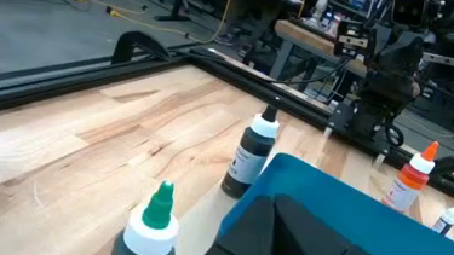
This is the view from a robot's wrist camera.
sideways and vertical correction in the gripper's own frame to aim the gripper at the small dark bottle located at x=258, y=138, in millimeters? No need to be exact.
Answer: right by 9mm; down by 76mm
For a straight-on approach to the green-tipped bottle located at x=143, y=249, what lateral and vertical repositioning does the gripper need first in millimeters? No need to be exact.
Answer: left by 60mm; down by 65mm
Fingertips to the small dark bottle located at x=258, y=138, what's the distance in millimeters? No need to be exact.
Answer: about 300mm
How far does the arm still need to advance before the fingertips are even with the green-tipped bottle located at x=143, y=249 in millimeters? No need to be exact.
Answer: about 77mm
